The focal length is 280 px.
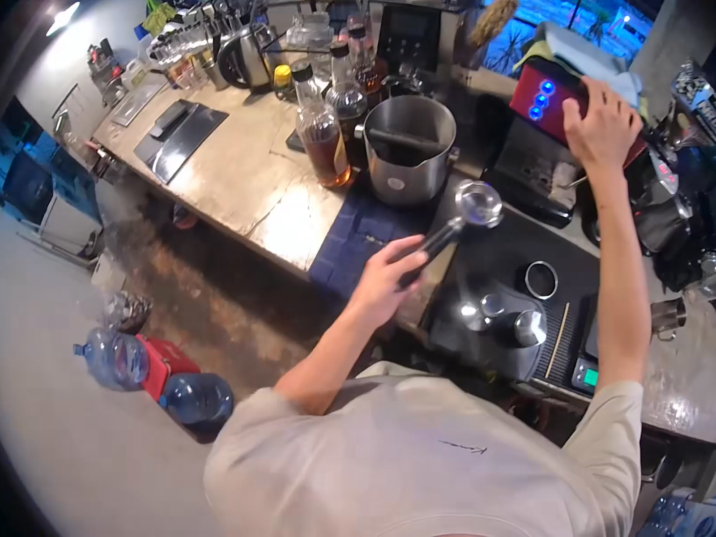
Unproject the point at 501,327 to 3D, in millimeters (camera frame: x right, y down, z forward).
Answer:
(243, 102, 417)

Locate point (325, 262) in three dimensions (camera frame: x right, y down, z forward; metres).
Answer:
(-0.060, -0.011, 0.504)

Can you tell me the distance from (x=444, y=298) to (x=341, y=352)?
20.0 centimetres

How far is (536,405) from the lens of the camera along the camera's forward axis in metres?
1.012

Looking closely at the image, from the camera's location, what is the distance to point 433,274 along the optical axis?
0.479 metres

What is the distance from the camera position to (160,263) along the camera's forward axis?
5.883 ft

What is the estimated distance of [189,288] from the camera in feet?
5.325

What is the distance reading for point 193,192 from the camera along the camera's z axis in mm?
627

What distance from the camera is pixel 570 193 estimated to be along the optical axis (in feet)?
1.381

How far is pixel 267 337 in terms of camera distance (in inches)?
58.97

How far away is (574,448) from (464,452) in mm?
136

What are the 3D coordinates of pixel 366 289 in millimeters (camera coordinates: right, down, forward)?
(12, 29, 372)

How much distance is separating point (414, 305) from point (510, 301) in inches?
6.81

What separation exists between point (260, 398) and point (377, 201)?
1.317 feet

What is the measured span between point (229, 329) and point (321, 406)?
1367 millimetres

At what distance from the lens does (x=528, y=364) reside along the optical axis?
1.280 ft

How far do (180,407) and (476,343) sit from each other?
1417 millimetres

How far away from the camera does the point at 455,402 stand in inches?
13.61
